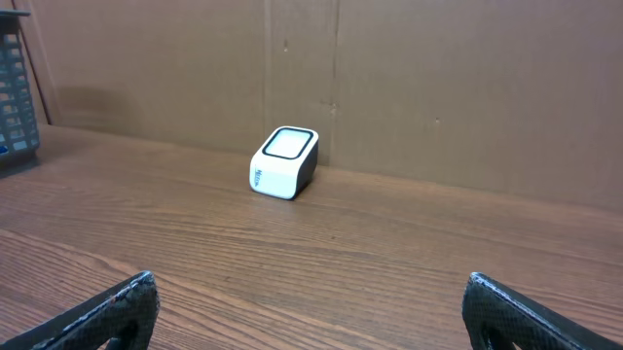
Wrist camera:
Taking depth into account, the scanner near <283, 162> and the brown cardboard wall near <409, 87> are 26.4 centimeters apart.
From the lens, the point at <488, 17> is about 49.0 centimeters away.
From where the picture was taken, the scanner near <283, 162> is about 52.1 centimeters away.
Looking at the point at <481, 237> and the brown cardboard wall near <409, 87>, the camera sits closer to the point at <481, 237>.
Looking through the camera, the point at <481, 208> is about 51.9 centimeters away.
